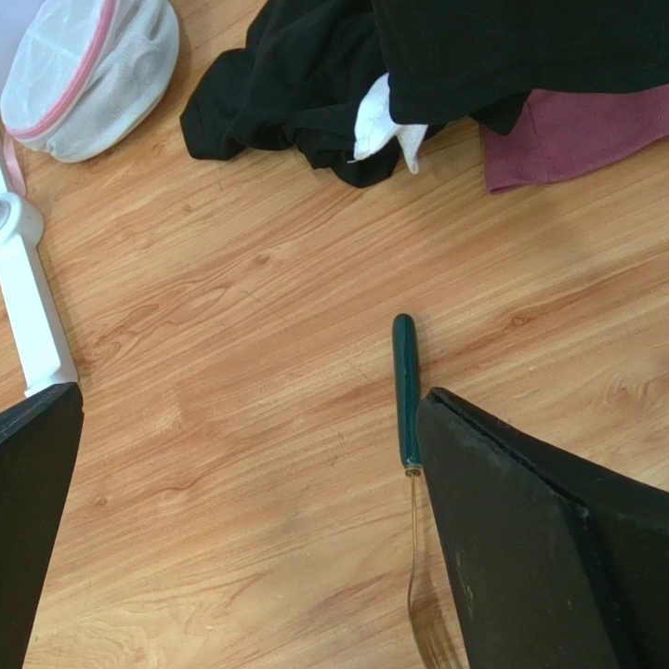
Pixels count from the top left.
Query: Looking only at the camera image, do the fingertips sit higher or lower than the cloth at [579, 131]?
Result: lower
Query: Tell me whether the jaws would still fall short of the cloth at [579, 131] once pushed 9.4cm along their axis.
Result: yep
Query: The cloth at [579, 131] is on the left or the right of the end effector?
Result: right
